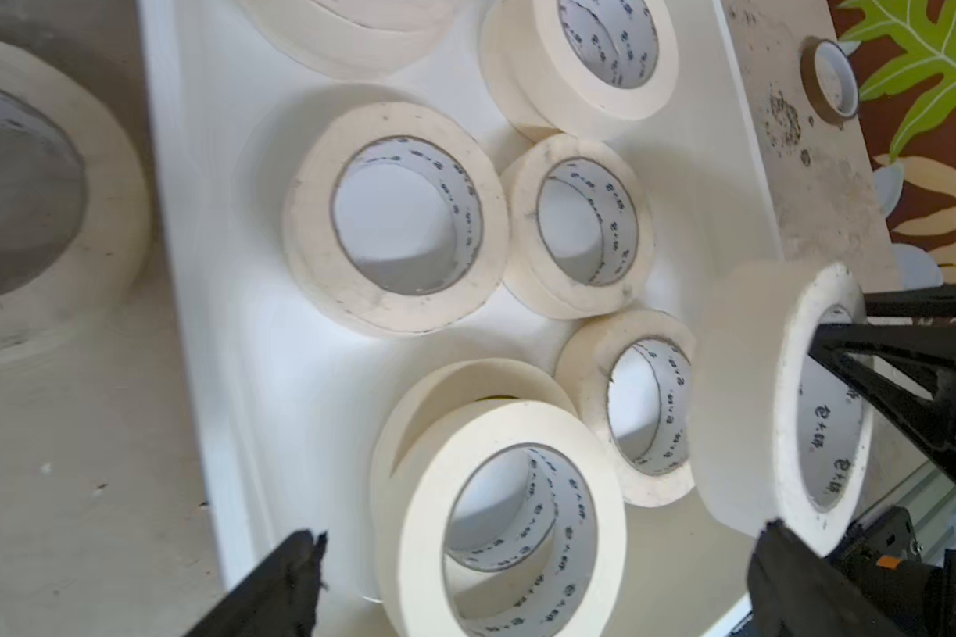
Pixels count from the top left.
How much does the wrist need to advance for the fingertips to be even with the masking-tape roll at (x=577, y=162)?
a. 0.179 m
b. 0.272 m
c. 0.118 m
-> b
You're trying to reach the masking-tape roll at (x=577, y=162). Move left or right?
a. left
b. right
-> b
